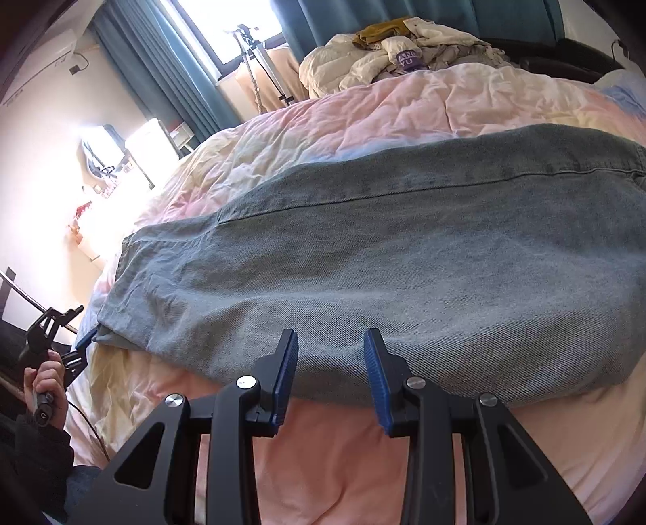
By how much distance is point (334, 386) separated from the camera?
5.25 inches

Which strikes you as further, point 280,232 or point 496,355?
point 280,232

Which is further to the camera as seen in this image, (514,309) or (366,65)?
(366,65)

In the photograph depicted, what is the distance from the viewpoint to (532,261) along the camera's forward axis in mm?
125

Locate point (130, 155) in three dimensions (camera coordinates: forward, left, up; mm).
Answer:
(872, 1033, 609)

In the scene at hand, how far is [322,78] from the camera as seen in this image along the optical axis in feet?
2.693

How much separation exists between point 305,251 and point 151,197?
0.673m

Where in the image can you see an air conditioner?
[36,65]

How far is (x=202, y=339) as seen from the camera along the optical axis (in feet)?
0.626

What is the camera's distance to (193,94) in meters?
1.234

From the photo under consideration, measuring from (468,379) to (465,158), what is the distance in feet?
0.630

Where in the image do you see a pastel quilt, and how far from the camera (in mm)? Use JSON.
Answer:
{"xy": [403, 120], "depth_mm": 331}

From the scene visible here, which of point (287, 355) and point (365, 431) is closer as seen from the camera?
point (287, 355)

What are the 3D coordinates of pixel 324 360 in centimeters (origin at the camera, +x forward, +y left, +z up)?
(13.7, 0.2, -5.1)

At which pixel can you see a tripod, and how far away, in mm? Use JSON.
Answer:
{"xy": [268, 68], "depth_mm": 943}

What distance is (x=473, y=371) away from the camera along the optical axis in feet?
0.335

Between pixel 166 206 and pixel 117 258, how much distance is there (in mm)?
203

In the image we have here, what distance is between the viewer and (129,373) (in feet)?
0.827

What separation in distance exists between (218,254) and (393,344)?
8.18 inches

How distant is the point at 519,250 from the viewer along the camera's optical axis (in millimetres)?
137

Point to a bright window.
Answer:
(226, 28)
